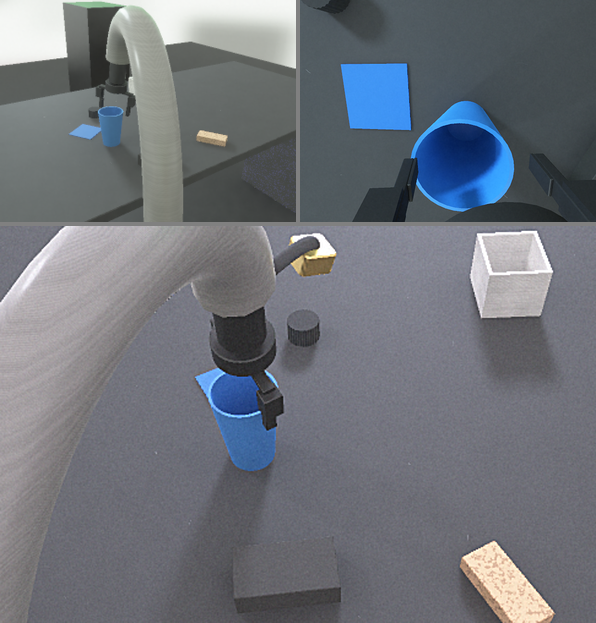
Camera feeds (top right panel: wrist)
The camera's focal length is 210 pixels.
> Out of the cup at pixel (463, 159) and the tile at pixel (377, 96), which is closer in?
the cup
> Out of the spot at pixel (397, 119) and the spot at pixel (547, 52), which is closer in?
the spot at pixel (547, 52)
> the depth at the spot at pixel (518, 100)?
24.2 centimetres
